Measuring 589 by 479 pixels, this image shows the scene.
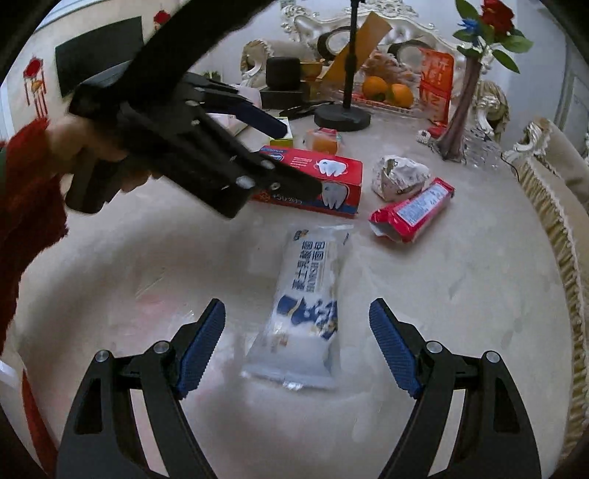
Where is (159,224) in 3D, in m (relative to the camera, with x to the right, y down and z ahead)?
(-0.138, -0.018, 0.194)

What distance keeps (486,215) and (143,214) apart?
41.9cm

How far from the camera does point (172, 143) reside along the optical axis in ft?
0.264

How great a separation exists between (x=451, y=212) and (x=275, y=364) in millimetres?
240

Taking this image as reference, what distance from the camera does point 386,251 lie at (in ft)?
0.584

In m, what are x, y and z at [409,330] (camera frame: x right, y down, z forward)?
(0.047, 0.037, 0.082)

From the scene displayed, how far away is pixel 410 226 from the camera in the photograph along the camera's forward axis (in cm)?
16.4

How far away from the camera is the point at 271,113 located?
0.405 metres

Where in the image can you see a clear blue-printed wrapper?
[307,295]

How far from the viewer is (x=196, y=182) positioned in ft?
0.309

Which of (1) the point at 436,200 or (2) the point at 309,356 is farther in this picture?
(1) the point at 436,200

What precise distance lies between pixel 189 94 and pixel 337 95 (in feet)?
1.380

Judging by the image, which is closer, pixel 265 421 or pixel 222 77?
pixel 265 421

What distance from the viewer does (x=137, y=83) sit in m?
0.066

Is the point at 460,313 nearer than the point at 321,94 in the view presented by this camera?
Yes

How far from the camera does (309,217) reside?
202 mm

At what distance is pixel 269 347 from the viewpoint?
111 millimetres

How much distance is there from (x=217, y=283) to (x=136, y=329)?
0.074m
